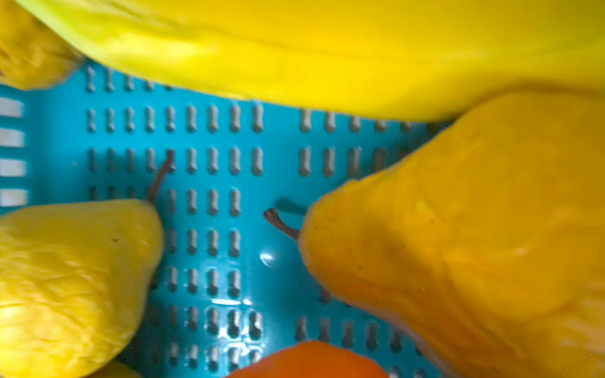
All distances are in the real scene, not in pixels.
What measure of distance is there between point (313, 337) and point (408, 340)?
0.036 m

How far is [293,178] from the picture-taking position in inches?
4.94

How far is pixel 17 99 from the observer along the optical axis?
12.3 centimetres

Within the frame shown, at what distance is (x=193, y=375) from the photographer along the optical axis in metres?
0.132

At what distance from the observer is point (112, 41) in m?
0.085

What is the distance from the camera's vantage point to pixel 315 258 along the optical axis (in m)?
0.096

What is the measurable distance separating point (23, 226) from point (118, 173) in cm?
4.4

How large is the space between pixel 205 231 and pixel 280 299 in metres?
0.039

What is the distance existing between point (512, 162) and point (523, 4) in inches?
1.67

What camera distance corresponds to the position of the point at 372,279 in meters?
0.082

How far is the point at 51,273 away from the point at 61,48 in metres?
0.066

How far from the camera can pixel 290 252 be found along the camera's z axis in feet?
0.413

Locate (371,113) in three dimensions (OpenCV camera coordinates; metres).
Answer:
(0.020, -0.021, 0.101)

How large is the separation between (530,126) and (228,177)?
0.313 ft

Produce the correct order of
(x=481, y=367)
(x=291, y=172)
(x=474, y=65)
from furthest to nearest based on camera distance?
1. (x=291, y=172)
2. (x=474, y=65)
3. (x=481, y=367)

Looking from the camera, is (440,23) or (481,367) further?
(440,23)

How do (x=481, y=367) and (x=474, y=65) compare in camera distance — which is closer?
(x=481, y=367)

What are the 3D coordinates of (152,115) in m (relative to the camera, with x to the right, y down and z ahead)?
(-0.061, -0.027, 0.133)

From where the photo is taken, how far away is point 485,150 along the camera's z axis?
67 millimetres

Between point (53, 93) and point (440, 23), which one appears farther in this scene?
point (53, 93)

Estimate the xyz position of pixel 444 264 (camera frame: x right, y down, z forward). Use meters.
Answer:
(0.027, 0.014, 0.064)

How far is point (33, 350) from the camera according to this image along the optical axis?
85mm

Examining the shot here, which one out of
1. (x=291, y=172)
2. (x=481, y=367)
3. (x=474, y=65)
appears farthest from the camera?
(x=291, y=172)
